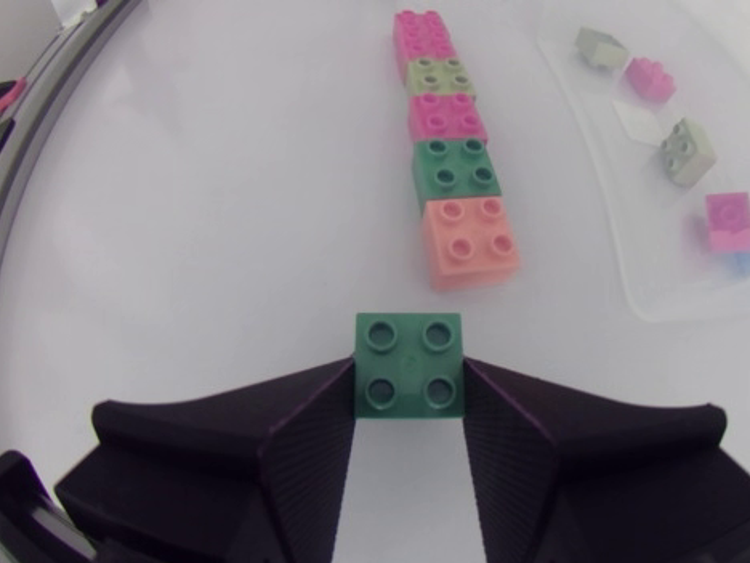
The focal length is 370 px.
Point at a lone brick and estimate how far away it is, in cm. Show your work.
Position in the image: (409, 364)
Opposite edges: (409, 313), (409, 419)
Apparent size = 419 - 313 = 106 px
Physical size: about 3.0 cm
Distance = focal length * physical size / apparent size = 370 * 3.0 / 106 = 10.5 cm
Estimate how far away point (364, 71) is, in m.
0.201
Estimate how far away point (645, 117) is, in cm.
21.8
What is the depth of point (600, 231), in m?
0.169
